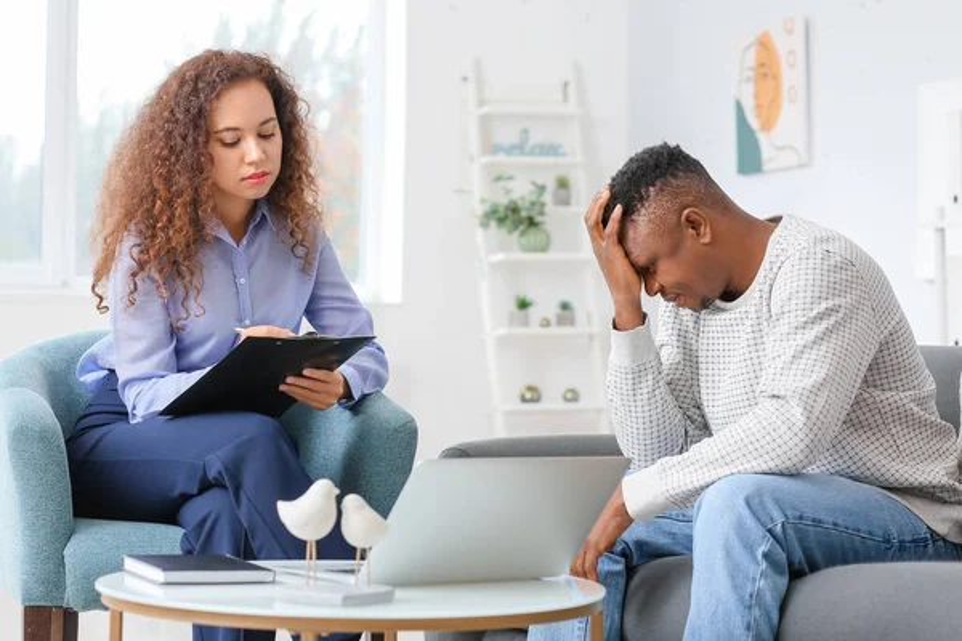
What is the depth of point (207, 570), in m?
2.838
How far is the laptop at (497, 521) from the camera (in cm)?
296.8
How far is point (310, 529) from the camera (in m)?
2.670
